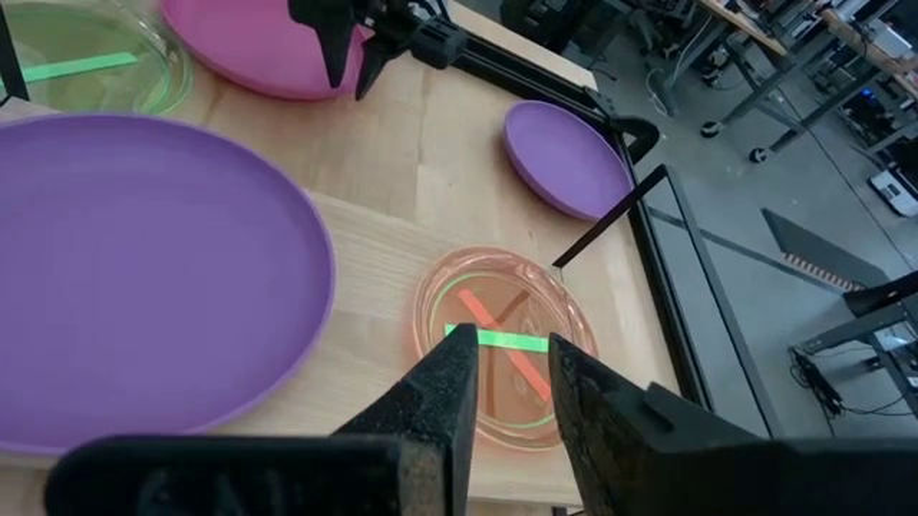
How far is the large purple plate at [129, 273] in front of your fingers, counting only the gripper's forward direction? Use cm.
13.3 centimetres
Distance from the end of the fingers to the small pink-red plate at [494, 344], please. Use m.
0.230 metres
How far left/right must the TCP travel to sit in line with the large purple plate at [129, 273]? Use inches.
7.5 inches to the left
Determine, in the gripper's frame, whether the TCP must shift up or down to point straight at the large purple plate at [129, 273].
down
